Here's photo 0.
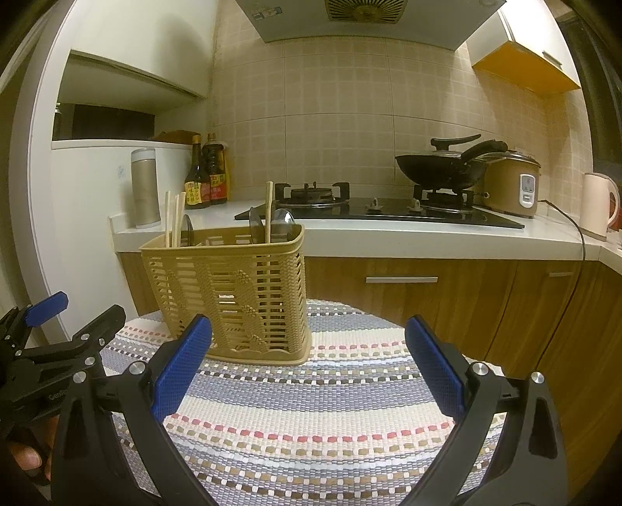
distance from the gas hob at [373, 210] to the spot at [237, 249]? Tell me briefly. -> approx 391 millimeters
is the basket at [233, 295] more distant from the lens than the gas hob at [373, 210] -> Nope.
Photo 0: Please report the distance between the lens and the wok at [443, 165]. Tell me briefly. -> The wok at [443, 165] sits about 535 millimeters away.
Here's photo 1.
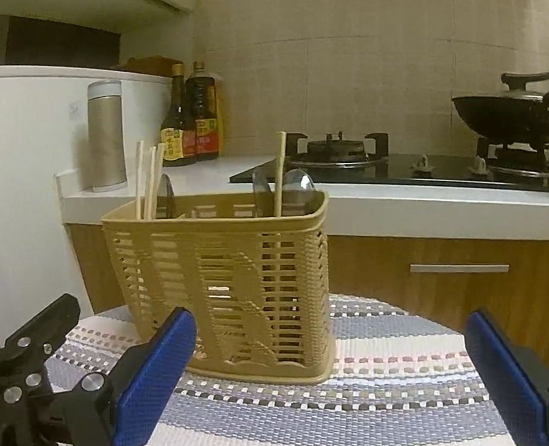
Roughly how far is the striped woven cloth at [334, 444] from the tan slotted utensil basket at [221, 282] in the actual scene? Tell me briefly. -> Best guess: 142 millimeters.
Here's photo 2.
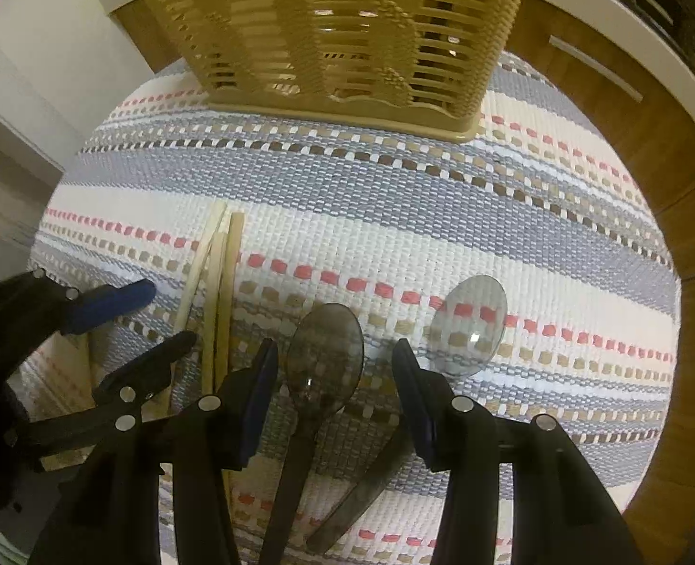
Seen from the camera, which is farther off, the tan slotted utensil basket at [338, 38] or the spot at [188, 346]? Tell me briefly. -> The spot at [188, 346], by depth.
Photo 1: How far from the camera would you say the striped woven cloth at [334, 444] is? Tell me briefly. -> I'd say 193 millimeters.
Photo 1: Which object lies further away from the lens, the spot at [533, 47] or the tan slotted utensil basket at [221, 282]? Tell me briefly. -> The farther one is the spot at [533, 47].
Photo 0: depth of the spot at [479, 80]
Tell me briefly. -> About 685 millimeters from the camera.
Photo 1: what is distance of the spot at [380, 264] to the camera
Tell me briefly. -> Roughly 424 millimeters.
